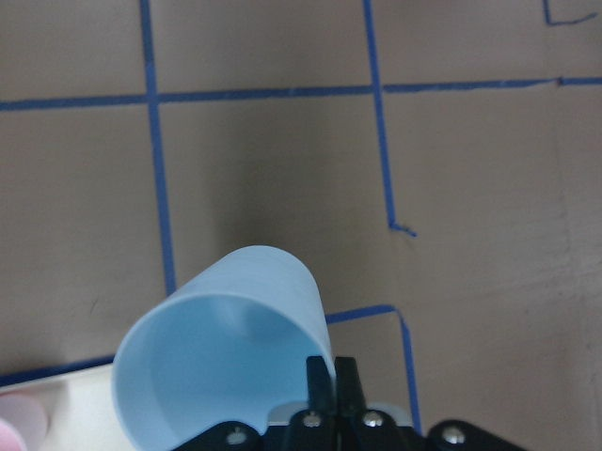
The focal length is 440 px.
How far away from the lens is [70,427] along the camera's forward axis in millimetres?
403

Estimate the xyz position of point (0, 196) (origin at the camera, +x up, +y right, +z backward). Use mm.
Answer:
(28, -281, -403)

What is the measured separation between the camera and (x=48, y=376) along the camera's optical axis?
0.400m

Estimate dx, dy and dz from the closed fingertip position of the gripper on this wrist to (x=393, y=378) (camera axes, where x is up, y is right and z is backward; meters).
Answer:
(-0.109, 0.087, -0.321)

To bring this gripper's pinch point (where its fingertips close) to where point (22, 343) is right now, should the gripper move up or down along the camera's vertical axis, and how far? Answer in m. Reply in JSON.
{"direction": "down", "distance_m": 0.049}

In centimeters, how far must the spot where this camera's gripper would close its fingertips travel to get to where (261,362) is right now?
6.6

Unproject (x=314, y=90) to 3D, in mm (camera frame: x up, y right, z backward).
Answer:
(151, 12, -482)

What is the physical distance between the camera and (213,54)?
45.5 cm

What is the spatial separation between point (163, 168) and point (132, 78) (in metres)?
0.094

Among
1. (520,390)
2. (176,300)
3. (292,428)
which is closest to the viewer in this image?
(292,428)

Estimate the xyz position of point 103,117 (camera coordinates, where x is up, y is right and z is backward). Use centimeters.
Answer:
(10.8, -19.6, -42.8)

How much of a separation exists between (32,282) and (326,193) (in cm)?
30.1

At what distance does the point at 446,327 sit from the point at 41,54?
20.05 inches

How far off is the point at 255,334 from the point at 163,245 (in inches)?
9.42

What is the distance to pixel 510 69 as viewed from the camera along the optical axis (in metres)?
0.544

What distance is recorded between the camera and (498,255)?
527 millimetres

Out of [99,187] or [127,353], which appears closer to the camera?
[127,353]

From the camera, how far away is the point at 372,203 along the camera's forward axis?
1.615 ft

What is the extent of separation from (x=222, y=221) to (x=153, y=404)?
286 mm

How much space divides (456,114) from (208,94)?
0.292m

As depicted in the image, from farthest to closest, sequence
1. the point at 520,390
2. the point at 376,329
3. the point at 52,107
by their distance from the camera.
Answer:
the point at 520,390 → the point at 376,329 → the point at 52,107

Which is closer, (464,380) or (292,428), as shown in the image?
(292,428)

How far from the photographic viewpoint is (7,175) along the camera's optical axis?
405 mm

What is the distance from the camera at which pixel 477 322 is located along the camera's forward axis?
51.4 cm

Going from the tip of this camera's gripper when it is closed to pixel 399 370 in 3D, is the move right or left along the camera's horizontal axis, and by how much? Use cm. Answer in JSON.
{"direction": "right", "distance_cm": 9.4}

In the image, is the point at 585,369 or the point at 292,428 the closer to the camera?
the point at 292,428

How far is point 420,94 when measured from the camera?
0.513 metres
